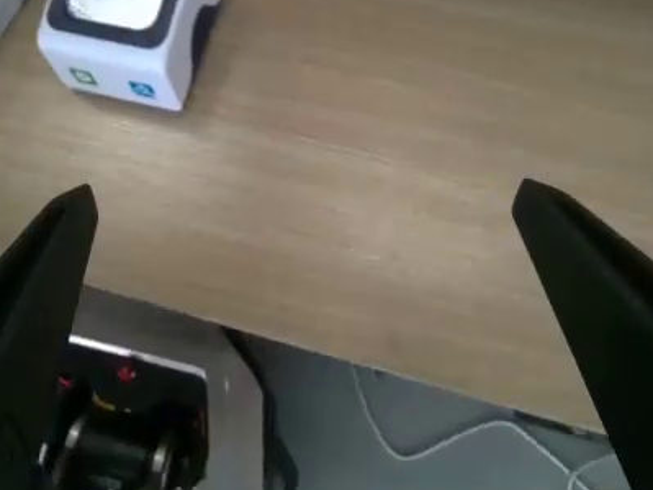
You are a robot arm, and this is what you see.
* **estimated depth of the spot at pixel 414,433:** 1.04 m
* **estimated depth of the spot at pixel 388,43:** 0.39 m
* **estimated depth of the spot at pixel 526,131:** 0.38 m
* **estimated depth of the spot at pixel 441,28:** 0.39 m
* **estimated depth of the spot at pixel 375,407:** 1.05 m
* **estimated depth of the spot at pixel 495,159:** 0.37 m
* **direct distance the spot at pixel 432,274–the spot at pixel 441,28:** 0.18 m
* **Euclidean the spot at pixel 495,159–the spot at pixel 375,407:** 0.78 m
